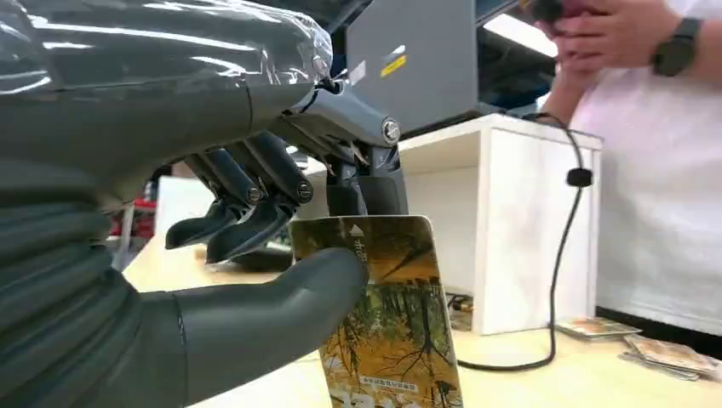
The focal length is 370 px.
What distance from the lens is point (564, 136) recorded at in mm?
431

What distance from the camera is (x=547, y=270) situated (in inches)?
16.03

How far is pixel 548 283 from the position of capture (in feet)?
1.339
